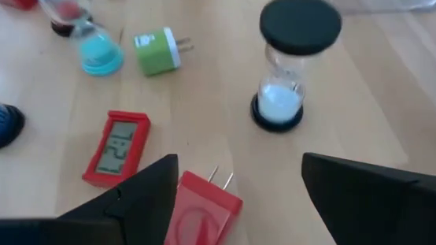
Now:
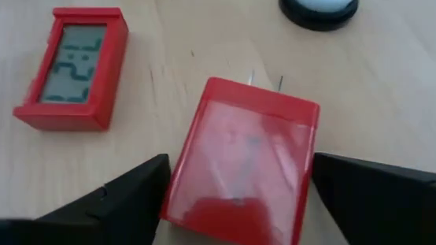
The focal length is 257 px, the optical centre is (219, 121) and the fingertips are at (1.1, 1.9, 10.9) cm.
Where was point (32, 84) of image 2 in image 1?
[92, 159]
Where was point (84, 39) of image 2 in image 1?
[123, 131]
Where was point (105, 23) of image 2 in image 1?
[137, 122]
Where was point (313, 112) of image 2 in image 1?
[236, 204]
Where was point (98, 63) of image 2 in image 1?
[130, 149]
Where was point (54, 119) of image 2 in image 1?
[102, 182]
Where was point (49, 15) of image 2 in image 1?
[105, 113]
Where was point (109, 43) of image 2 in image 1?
[137, 136]
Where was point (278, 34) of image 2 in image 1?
[246, 134]
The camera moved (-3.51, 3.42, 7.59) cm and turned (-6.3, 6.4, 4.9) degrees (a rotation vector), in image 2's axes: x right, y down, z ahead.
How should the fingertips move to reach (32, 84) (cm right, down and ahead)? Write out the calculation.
In image 1: (92, 159)
Lens distortion: small
Corrected for the turn = (92, 159) rotated by (6.3, -6.4, -4.9) degrees = (59, 144)
Disparity in y = 144 - 84 = 60 px
Pixels from centre = 144 - 121 = 23 px
Depth = (focal length * move down - pixels from centre * move ahead) / disparity = (257 * 3.42 - 23 * 7.59) / 60 = (878.94 - 174.57) / 60 = 704.37 / 60 = 11.7 cm
Right of the camera = (x - centre x) * depth / focal length = (32 - 219) * 11.7 / 257 = -8.5 cm
Down from the camera = (y - centre y) * depth / focal length = (84 - 121) * 11.7 / 257 = -1.7 cm
Offset = (right, down, depth) - fingertips = (-8.5, -1.7, 11.7) - (1.1, 1.9, 10.9) = (-9.6, -3.6, 0.8) cm
Between the fingers? no
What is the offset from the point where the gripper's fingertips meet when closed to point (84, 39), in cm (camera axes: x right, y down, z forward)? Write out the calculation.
In image 1: (123, 131)
Lens distortion: small
Corrected for the turn = (123, 131) rotated by (6.3, -6.4, -4.9) degrees = (89, 112)
Disparity in y = 112 - 39 = 73 px
Pixels from centre = 112 - 121 = -9 px
Depth = (focal length * move down - pixels from centre * move ahead) / disparity = (257 * 3.42 - (-9) * 7.59) / 73 = (878.94 - (-68.31)) / 73 = 947.25 / 73 = 13.0 cm
Right of the camera = (x - centre x) * depth / focal length = (84 - 219) * 13.0 / 257 = -6.8 cm
Down from the camera = (y - centre y) * depth / focal length = (39 - 121) * 13.0 / 257 = -4.1 cm
Offset = (right, down, depth) - fingertips = (-6.8, -4.1, 13.0) - (1.1, 1.9, 10.9) = (-7.9, -6.0, 2.1) cm
Between the fingers? no
